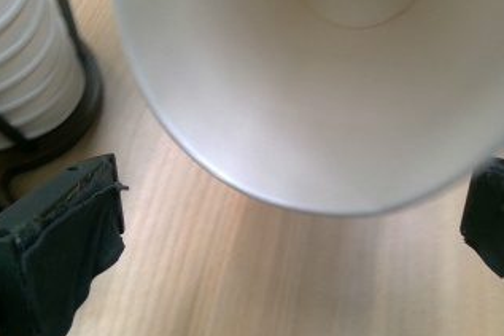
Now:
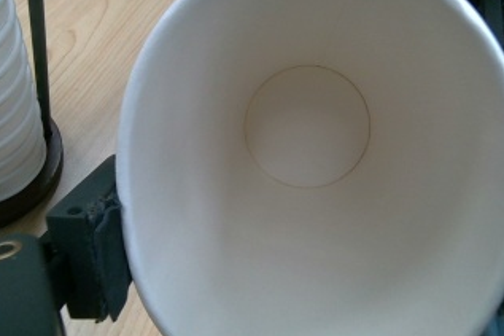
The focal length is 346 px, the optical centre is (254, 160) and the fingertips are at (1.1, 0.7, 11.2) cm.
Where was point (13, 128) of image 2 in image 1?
[38, 47]
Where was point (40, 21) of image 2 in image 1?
out of view
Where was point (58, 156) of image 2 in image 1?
[96, 80]
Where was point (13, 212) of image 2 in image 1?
[64, 141]
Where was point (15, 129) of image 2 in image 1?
[40, 49]
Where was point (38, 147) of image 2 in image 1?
[73, 70]
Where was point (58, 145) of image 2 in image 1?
[94, 68]
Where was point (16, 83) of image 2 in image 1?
out of view
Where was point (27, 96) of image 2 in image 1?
[45, 8]
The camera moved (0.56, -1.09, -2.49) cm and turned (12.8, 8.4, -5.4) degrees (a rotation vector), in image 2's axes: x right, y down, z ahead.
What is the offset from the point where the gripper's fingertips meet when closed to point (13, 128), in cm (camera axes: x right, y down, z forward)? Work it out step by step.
In image 1: (38, 47)
Lens distortion: small
Without the rotation = (38, 47) rotated by (-12.8, -8.4, 5.4) degrees = (-16, 98)
Parallax in y = 98 - 128 = -30 px
Pixels from centre = 98 - 160 = -62 px
Depth = (focal length · move down - pixels from centre · move ahead) / parallax = (346 · (-1.09) - (-62) · (-2.49)) / (-30) = (-377.14 - 154.38) / (-30) = -531.52 / (-30) = 17.7 cm
Right of the camera ≈ -12.5 cm
Down from the camera ≈ -1.7 cm
From the fingertips = (right, down, depth) - fingertips = (-12.5, -1.7, 17.7) - (1.1, 0.7, 11.2) = (-13.6, -2.4, 6.5) cm
Would closing now pinch that exact spot? no
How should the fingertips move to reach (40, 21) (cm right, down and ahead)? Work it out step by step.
In image 1: out of view, so can't triangulate
Depth by eye ≈ 16.8 cm
Right of the camera = (x - centre x) · depth / focal length = (40 - 254) · 16.8 / 346 = -10.4 cm
Down from the camera = (y - centre y) · depth / focal length = (21 - 160) · 16.8 / 346 = -6.7 cm
From the fingertips = (right, down, depth) - fingertips = (-10.4, -6.7, 16.8) - (1.1, 0.7, 11.2) = (-11.5, -7.4, 5.6) cm
Would closing now pinch that exact spot? no
